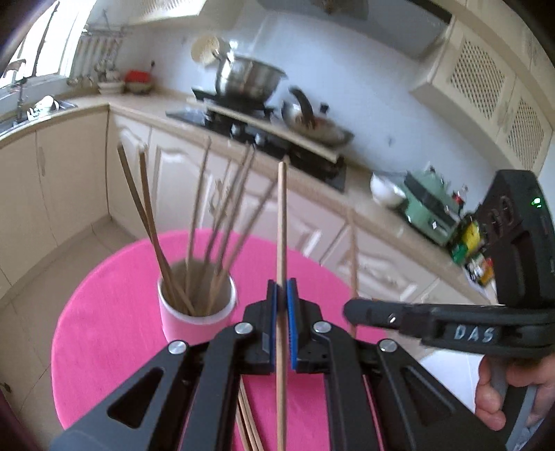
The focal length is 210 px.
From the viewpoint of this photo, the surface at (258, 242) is 0.440 metres away.
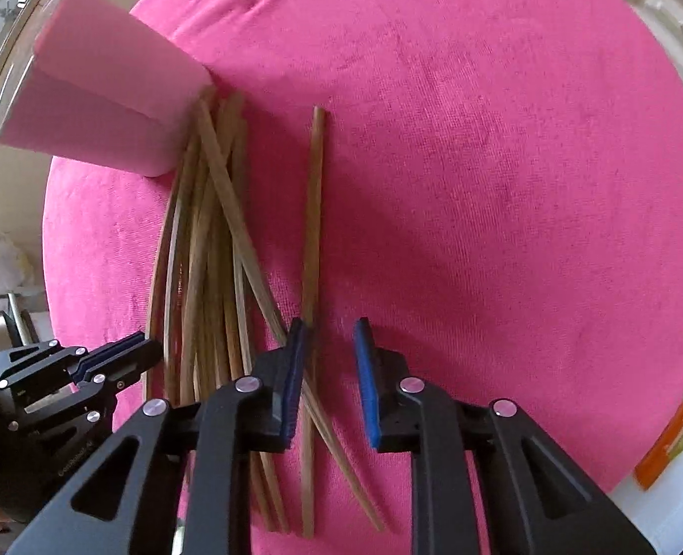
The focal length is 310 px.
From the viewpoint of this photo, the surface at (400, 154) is 0.123 metres away.
